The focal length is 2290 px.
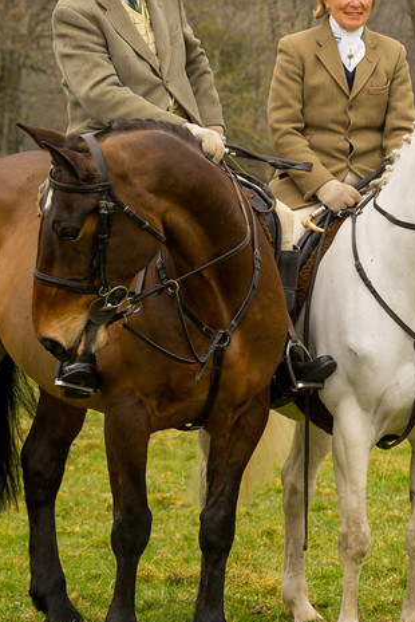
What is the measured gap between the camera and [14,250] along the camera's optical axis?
11800 millimetres

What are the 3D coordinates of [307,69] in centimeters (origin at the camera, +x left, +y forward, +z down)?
(-55, 1256, -133)

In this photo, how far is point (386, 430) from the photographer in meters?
11.0

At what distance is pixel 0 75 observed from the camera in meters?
51.4

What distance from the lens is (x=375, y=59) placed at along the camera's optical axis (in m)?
12.6

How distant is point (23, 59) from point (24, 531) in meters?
34.6

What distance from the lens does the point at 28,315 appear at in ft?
36.5

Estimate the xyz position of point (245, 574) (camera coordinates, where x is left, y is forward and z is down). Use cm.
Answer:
(-23, 1408, 162)

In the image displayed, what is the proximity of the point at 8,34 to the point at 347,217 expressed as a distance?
119 feet

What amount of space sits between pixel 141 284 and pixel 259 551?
5.84 m

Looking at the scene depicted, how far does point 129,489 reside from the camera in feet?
33.1

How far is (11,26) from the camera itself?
46876 mm

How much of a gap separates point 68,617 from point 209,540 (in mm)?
1942

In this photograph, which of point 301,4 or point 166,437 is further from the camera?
point 301,4

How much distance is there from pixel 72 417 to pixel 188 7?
1333 inches

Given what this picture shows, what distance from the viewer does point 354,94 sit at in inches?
494

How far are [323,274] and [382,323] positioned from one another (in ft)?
3.42

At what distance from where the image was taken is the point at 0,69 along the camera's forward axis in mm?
51080

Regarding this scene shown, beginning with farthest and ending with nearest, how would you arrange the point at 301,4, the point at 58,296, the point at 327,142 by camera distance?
the point at 301,4 > the point at 327,142 > the point at 58,296

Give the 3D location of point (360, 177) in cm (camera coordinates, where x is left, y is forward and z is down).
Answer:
(-86, 1278, -75)

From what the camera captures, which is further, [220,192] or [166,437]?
[166,437]

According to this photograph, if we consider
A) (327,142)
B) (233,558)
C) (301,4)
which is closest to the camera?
(327,142)
